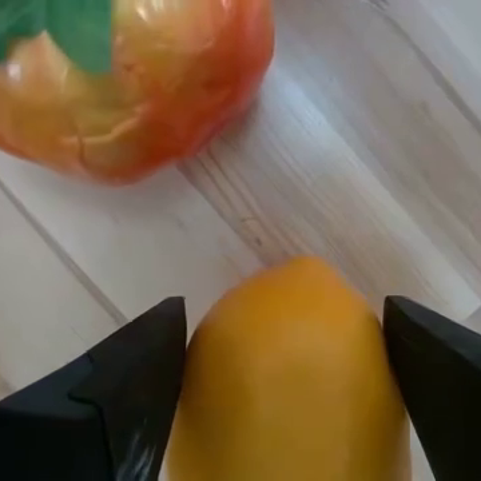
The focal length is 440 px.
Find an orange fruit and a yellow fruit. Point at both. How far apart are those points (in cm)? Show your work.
Orange fruit: pixel (103, 126), depth ≈ 8.3 cm
Yellow fruit: pixel (290, 412), depth ≈ 8.5 cm
Gap across the image ≈ 6.6 cm
Depth gap = 8.5 − 8.3 = 0.2 cm
Distance = √(gap across the image² + depth gap²) = √(6.6² + 0.2²) = 6.6 cm
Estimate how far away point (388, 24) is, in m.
0.129
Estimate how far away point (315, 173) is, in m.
0.133
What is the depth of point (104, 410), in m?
0.061
